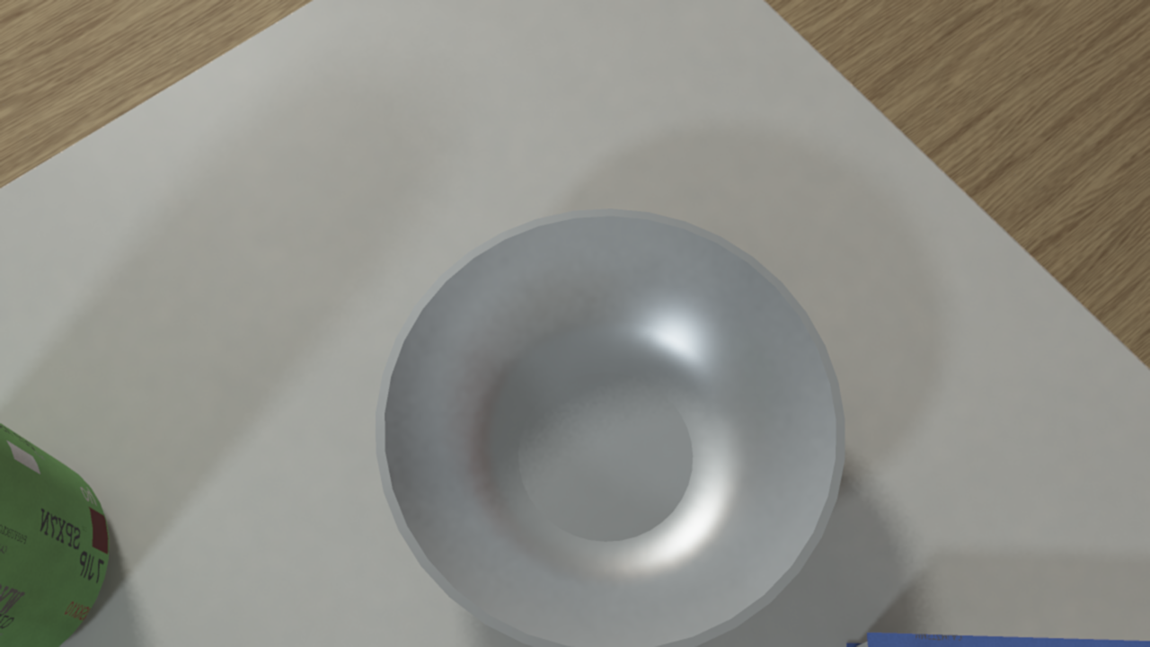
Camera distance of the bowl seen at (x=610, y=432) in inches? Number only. 16.5
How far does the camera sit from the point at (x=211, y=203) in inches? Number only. 18.0
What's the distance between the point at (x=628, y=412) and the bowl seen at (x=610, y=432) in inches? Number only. 0.4
